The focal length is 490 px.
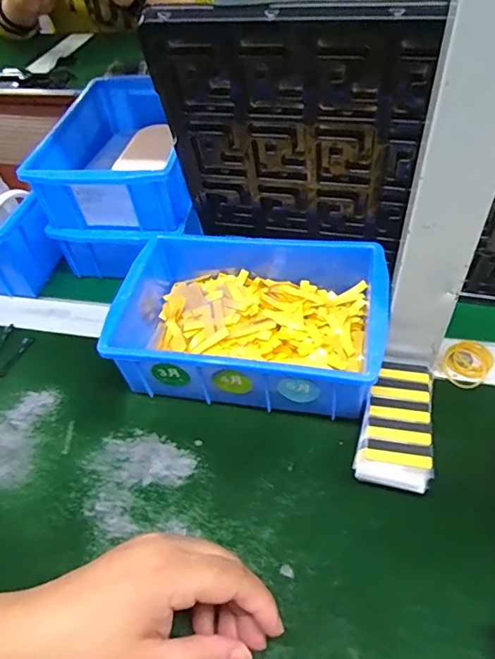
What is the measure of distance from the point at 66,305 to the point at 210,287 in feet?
0.48

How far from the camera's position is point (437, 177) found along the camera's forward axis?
0.853 ft

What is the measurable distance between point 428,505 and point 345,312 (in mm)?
156

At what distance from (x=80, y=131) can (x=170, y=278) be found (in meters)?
0.19

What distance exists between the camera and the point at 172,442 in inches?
14.23

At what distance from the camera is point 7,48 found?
1.06 metres

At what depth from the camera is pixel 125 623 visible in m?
0.22

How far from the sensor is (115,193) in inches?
16.13

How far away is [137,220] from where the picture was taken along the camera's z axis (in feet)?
1.42

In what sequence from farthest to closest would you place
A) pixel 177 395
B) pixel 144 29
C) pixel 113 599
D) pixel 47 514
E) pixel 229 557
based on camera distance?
pixel 177 395 → pixel 47 514 → pixel 144 29 → pixel 229 557 → pixel 113 599

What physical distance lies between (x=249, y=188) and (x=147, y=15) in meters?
0.14

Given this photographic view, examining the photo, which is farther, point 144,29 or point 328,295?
point 328,295

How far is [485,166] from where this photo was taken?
0.25m

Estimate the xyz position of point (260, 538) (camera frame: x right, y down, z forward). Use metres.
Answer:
(0.008, 0.134, 0.311)

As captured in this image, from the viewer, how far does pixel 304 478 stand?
0.34 m

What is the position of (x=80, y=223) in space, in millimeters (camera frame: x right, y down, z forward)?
(-152, -97, 445)

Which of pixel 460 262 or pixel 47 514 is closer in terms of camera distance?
pixel 460 262

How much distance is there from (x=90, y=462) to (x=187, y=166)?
23.4cm

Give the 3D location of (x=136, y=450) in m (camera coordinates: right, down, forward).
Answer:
(-0.082, 0.089, 0.361)

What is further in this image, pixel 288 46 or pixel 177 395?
pixel 177 395

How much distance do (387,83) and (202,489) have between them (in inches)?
11.16

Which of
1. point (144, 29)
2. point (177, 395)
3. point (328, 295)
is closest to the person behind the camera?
point (144, 29)

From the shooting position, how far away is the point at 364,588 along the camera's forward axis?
0.28 meters
